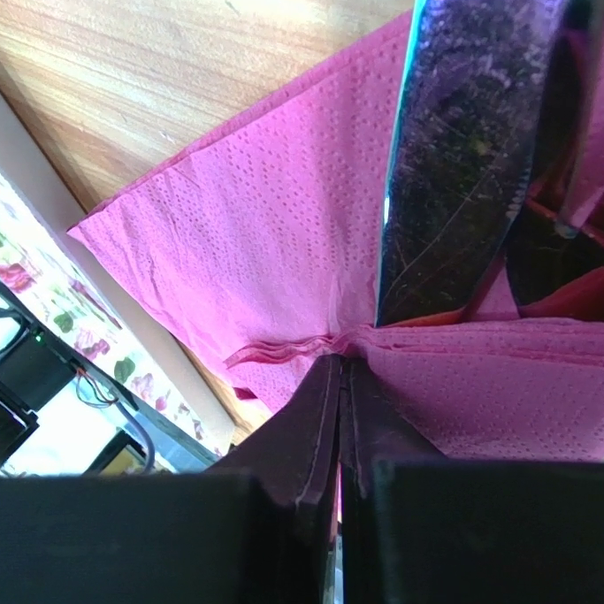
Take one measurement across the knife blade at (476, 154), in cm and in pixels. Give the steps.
True size ≈ 2.0 cm
Endpoints: (392, 140), (533, 164)
Apparent size = √((533 − 392)² + (164 − 140)²) = 143 px
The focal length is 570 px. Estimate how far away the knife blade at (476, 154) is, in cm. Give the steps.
Depth = focal length × true size ÷ apparent size = 570 × 2.0 ÷ 143 = 8.0 cm
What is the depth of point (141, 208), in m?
0.154
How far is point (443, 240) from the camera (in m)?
0.089
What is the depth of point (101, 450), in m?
1.090
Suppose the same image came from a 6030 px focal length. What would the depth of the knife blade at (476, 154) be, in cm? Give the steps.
Depth = focal length × true size ÷ apparent size = 6030 × 2.0 ÷ 143 = 84.3 cm
